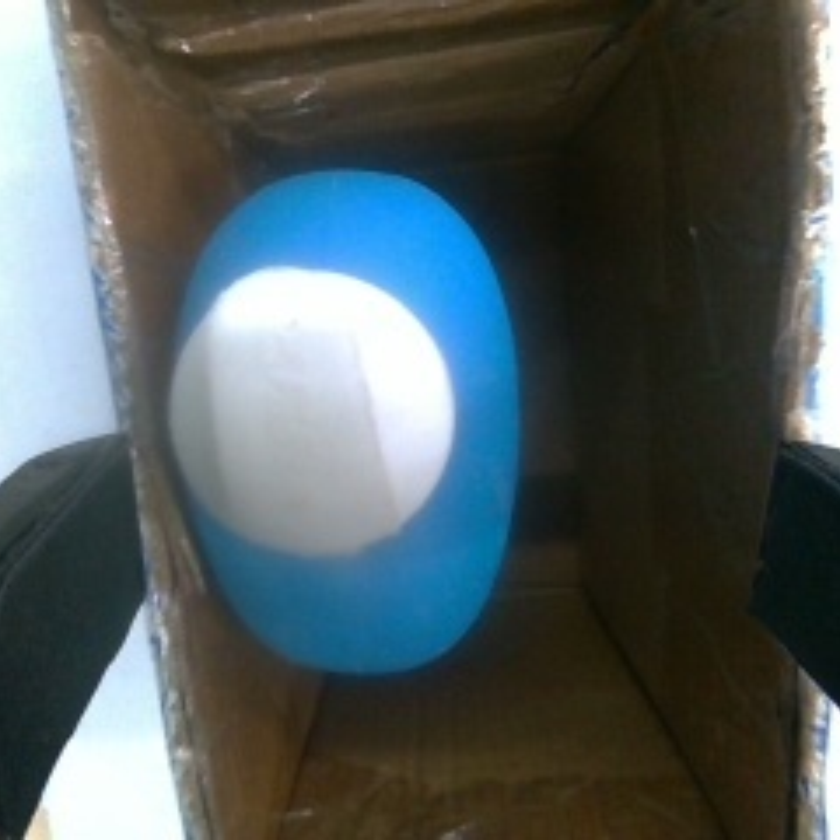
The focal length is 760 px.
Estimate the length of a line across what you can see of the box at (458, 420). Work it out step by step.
Real span ≈ 9.5 cm
Opposite edges: (131, 420), (799, 420)
Apparent span = 799 − 131 = 668 px
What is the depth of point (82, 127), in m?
0.108
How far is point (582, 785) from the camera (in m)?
0.161
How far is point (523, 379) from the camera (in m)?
0.276
